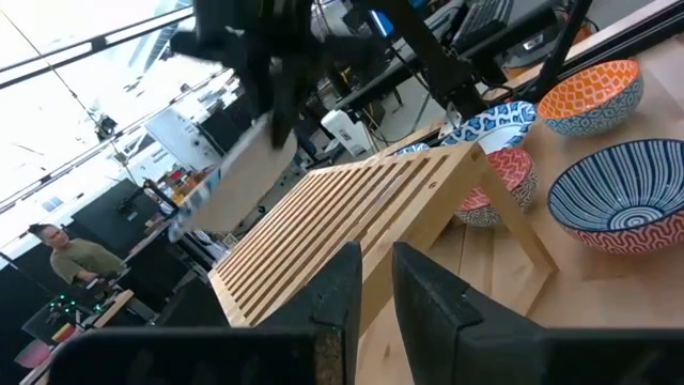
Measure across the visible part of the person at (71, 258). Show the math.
Physical span ≈ 34.6 cm
Edges: (63, 279), (81, 238)
Apparent span = √((81 − 63)² + (279 − 238)²) = 45 px
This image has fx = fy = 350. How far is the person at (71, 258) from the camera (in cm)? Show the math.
Distance = focal length × physical span / apparent span = 350 × 34.6 / 45 = 269.1 cm
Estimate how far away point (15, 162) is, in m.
3.360
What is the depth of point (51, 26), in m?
2.658
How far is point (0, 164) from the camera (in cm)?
329.0
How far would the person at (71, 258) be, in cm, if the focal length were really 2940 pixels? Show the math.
Distance = focal length × physical span / apparent span = 2940 × 34.6 / 45 = 2260.5 cm
